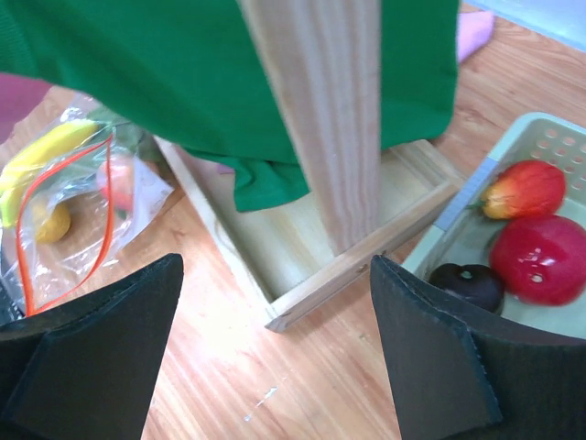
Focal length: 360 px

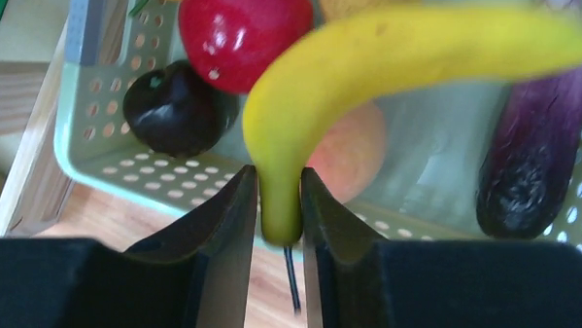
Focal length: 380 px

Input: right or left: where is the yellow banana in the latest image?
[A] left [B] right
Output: [B]
